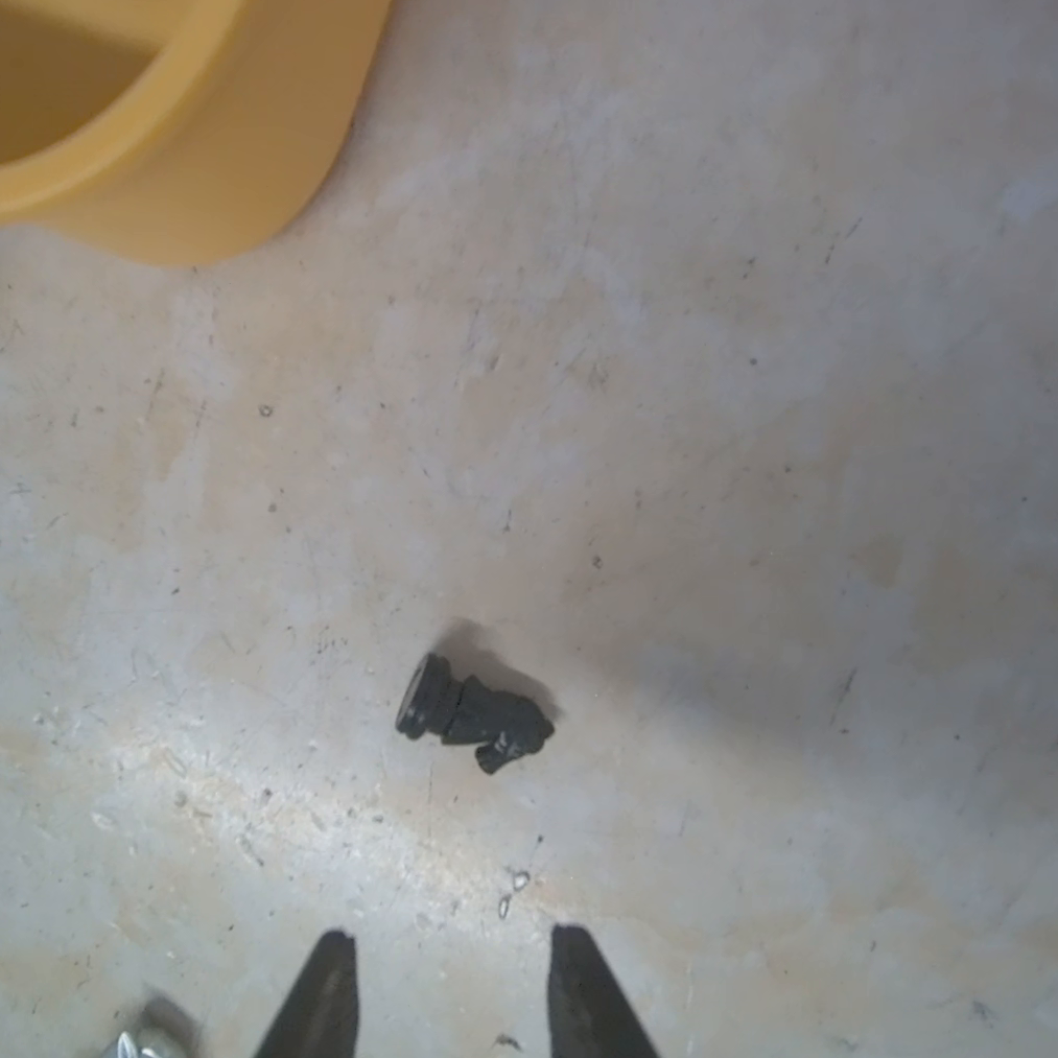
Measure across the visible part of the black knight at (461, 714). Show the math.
Actual size ~ 3.0 cm
Edge pixels: (407, 688), (538, 751)
Size in pixels = sqrt((538 - 407)**2 + (751 - 688)**2) = 145 px
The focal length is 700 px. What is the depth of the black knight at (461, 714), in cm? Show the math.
Depth = focal length * actual size / size in pixels = 700 * 3.0 / 145 = 14.5 cm
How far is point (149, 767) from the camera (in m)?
0.171
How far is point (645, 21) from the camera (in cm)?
13.9
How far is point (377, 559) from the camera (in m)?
0.157
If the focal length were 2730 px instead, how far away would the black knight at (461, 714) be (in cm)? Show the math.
Depth = focal length * actual size / size in pixels = 2730 * 3.0 / 145 = 56.5 cm
